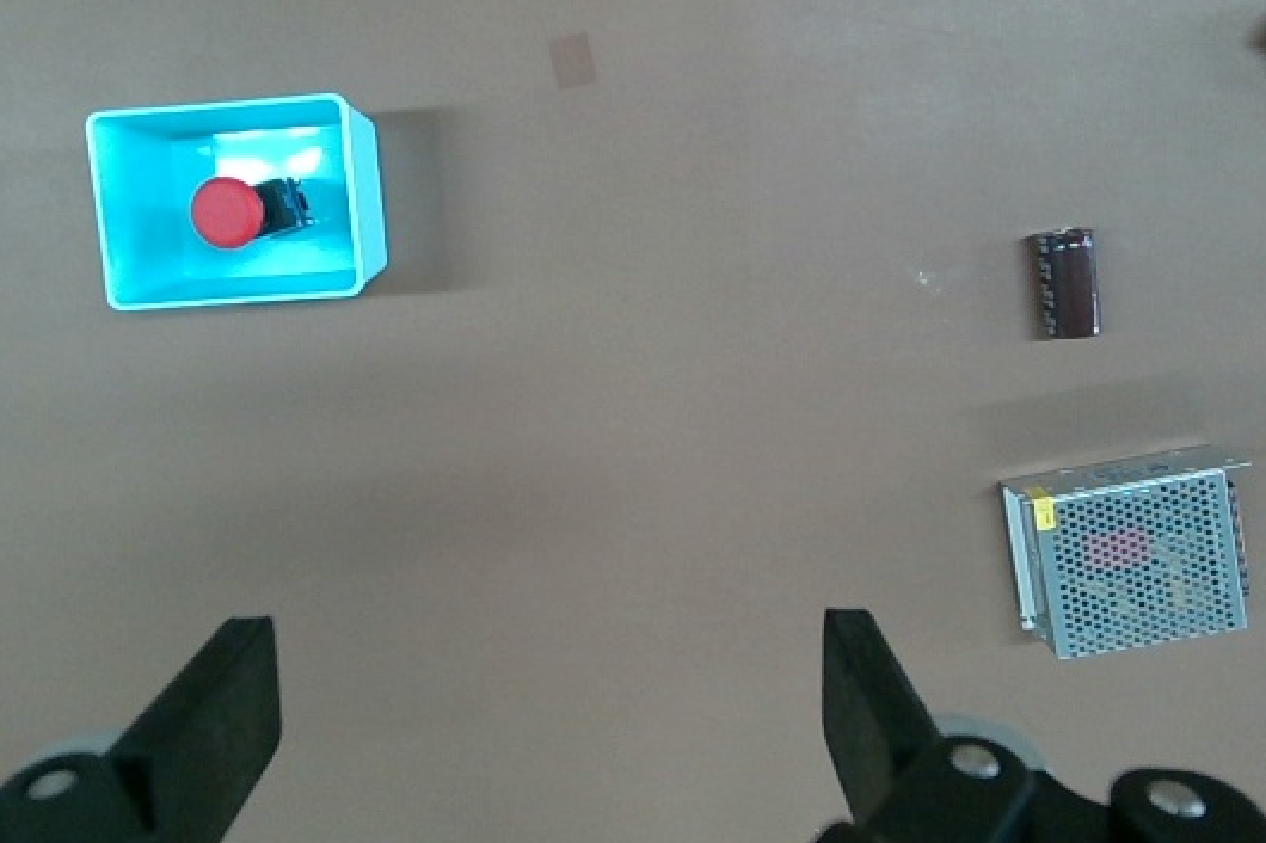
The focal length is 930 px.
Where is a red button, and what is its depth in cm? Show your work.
Pixel: (228, 208)
Endpoints: (192, 212), (263, 212)
Size in pixels = 263 - 192 = 71 px
Real size: about 3.8 cm
Depth = focal length * real size / size in pixels = 930 * 3.8 / 71 = 49.8 cm
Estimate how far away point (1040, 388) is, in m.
0.557
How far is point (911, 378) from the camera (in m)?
0.560
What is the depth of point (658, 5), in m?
0.543
